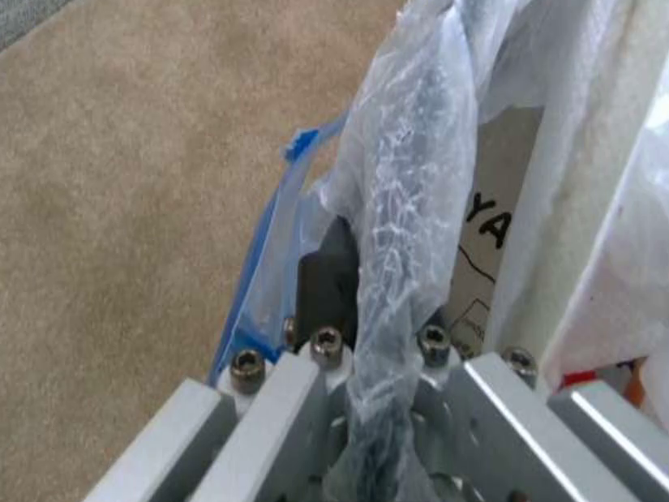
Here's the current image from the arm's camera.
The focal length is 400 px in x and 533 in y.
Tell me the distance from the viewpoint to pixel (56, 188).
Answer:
Maybe 42.4 centimetres.
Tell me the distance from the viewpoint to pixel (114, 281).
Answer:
Maybe 40.4 centimetres.
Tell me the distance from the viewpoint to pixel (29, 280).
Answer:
Maybe 37.7 centimetres.
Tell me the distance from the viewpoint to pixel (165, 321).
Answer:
Maybe 40.5 centimetres.
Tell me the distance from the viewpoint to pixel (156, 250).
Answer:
Maybe 43.3 centimetres.
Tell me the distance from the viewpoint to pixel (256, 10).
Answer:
Maybe 66.6 centimetres.
